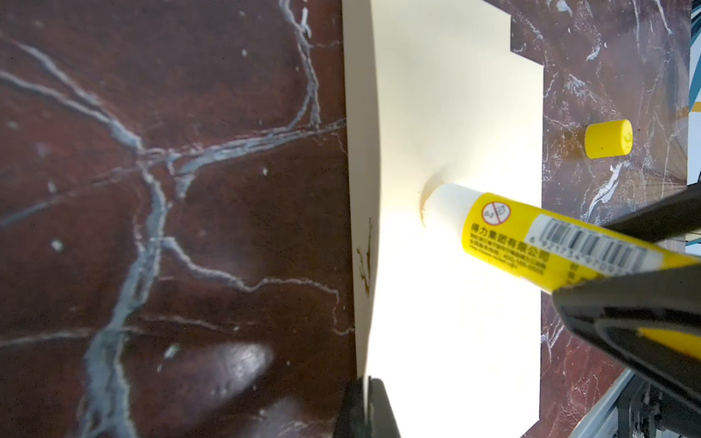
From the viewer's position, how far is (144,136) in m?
0.08

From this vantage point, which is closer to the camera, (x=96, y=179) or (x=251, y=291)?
(x=96, y=179)

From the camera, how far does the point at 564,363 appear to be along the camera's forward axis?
9.25 inches

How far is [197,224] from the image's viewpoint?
0.09m

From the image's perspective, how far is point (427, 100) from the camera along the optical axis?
0.454 feet

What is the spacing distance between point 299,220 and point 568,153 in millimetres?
221

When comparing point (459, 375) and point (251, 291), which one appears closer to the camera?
point (251, 291)

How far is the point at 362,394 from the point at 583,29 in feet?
0.97

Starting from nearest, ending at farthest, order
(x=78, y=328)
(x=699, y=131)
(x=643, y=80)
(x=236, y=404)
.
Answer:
(x=78, y=328), (x=236, y=404), (x=643, y=80), (x=699, y=131)

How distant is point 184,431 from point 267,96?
0.09m

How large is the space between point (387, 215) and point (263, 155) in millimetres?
53

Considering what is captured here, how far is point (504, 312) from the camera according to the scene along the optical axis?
7.13 inches

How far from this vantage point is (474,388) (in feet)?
0.55

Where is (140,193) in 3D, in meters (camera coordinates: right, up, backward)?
(-0.054, 0.006, -0.083)

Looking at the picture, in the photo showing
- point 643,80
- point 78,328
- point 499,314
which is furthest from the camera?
point 643,80

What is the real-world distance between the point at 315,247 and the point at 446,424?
0.11 meters

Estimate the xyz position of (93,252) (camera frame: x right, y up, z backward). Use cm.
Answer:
(-6.1, -0.7, -7.9)

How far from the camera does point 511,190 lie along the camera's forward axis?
0.18 m

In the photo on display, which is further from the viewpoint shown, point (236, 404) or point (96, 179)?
point (236, 404)

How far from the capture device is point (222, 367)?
0.10m

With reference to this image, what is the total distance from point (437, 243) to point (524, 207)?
44 mm

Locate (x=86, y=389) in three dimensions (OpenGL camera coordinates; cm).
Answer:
(-6.3, -3.8, -7.9)

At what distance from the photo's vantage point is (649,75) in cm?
34.3
